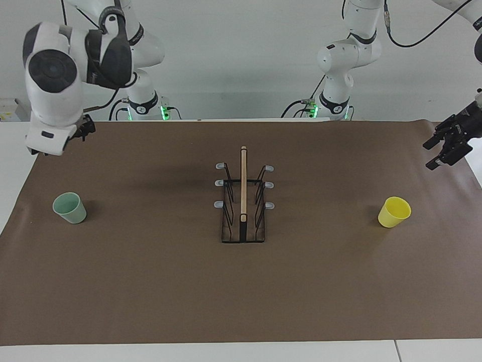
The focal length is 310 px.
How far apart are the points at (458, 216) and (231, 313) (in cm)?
79.6
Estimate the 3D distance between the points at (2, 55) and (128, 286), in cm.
154.4
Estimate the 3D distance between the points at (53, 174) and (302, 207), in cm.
86.5
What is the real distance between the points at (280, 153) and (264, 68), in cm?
82.2
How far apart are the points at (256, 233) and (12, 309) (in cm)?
69.3
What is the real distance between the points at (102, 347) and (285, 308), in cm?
47.8
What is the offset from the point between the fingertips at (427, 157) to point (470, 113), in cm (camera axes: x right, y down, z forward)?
2.6, -8.9, -11.8
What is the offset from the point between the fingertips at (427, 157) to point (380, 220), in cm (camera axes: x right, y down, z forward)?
-4.2, 18.8, 17.7
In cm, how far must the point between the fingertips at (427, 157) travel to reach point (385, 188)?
27.6
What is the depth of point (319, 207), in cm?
101.9
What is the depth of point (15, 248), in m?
0.92
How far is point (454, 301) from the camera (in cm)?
85.3
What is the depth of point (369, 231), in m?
0.97
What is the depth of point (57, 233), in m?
0.95
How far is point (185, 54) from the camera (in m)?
1.68
